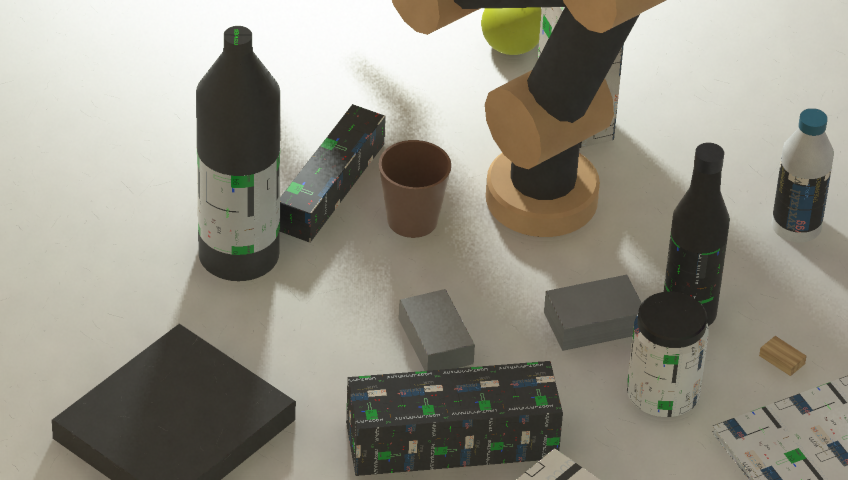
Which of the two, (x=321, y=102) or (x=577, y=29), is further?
(x=321, y=102)

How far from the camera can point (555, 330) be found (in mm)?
3506

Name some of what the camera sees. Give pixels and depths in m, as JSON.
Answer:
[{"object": "bottle", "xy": [700, 233], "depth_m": 3.427}, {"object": "box", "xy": [331, 172], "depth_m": 3.618}]

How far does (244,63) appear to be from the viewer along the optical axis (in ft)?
11.081

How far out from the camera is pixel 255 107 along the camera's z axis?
11.134 feet

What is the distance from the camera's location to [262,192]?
3.475 meters

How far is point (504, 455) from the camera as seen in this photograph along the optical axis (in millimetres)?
3368

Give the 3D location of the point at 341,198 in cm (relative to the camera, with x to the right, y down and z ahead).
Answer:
(-9.1, -4.6, 364.6)

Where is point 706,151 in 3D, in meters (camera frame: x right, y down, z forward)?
(0.290, -0.091, 3.387)

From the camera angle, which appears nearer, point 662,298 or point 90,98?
point 662,298

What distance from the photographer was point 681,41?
386.8 centimetres

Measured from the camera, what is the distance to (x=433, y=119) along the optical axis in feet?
12.315

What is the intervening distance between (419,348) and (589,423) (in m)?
0.198

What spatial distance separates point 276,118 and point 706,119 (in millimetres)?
588

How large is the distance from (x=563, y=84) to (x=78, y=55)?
650mm

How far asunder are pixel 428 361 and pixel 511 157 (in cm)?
26.6

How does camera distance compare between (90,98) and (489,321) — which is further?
(90,98)

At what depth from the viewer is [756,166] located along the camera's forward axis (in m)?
3.716
